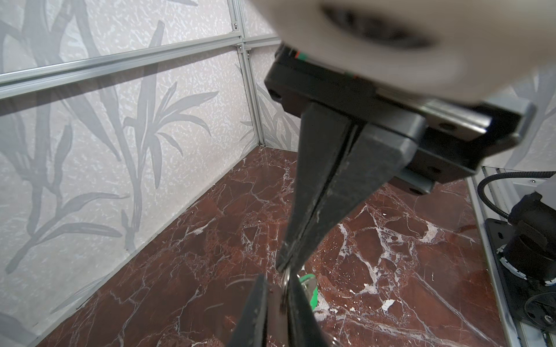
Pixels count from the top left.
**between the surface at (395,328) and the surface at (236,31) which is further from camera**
The surface at (236,31)

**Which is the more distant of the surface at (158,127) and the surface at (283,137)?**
The surface at (283,137)

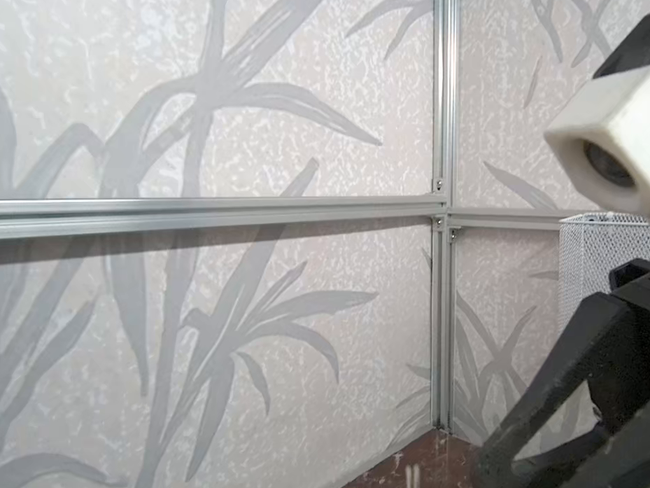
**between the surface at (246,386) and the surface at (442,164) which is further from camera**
The surface at (442,164)

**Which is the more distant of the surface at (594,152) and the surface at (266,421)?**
The surface at (266,421)

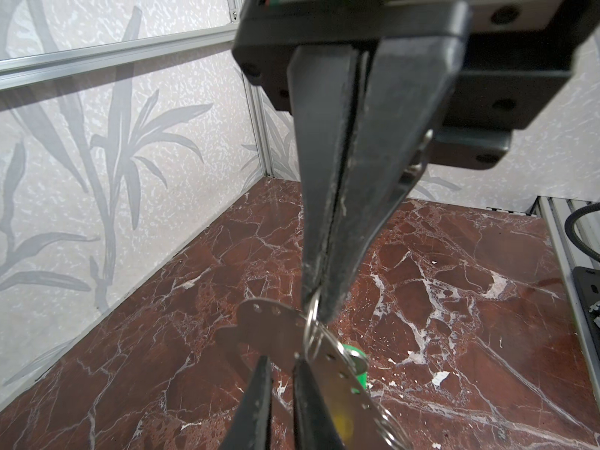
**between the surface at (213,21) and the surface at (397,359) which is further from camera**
The surface at (213,21)

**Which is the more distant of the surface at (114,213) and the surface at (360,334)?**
The surface at (114,213)

